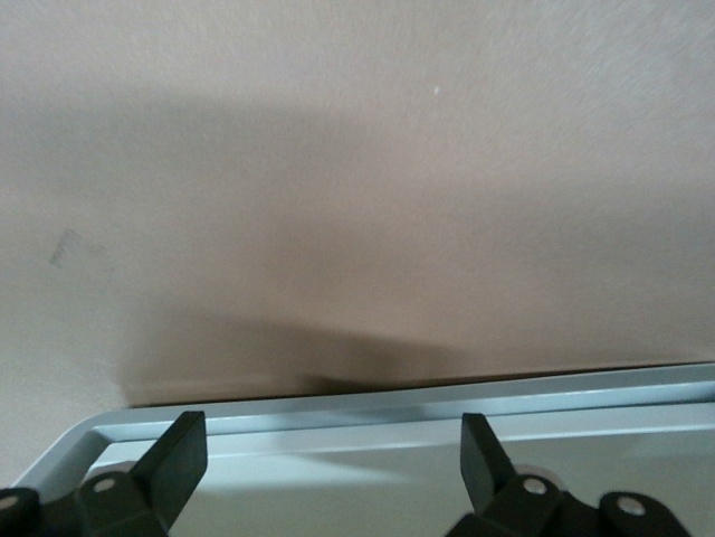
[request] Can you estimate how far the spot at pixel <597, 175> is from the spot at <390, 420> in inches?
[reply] 4.7 in
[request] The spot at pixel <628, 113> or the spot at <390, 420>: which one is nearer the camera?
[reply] The spot at pixel <628, 113>
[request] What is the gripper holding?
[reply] Nothing visible
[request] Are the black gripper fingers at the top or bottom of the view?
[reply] Bottom
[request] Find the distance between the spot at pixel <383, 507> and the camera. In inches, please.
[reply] 7.1 in
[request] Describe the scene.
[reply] Two black gripper fingers with metal screws reach in from the bottom edge, in front of a pale grey object with a raised rim and a rounded corner. Beyond it is a plain beige surface with soft shadows, a faint dark mark on the left and a tiny white speck near the top.
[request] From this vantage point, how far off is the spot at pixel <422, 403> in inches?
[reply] 6.8 in
